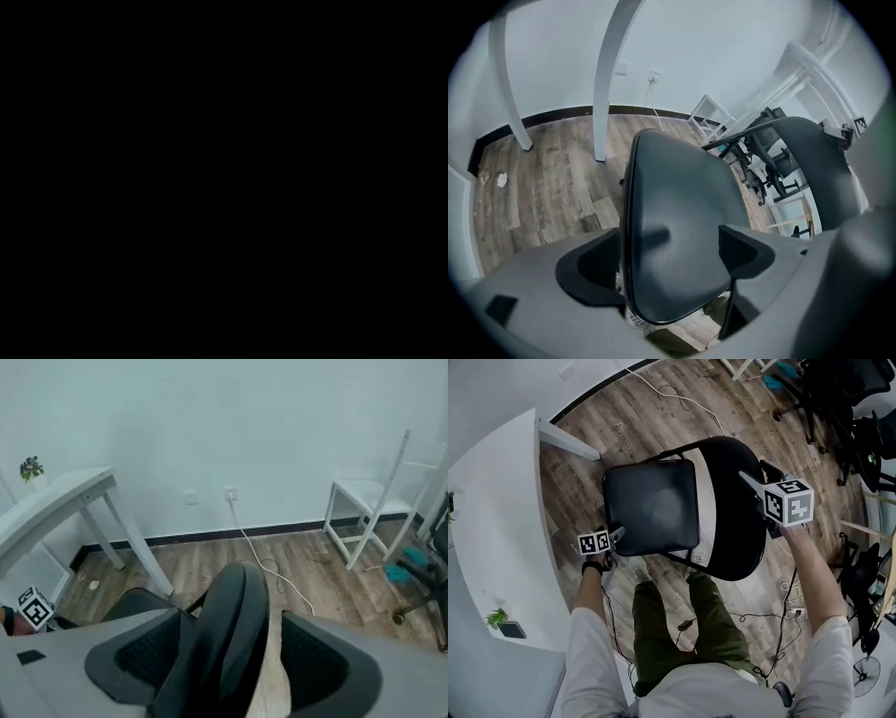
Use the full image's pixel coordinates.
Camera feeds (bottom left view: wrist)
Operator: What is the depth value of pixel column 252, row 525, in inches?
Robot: 47.2 in
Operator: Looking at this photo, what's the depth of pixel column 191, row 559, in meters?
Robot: 1.168 m
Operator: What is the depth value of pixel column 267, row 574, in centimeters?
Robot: 100.6 cm
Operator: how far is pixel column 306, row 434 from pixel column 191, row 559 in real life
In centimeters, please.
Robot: 107.1 cm
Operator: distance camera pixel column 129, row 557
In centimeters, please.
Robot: 123.7 cm
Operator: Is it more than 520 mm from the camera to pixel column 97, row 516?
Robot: yep
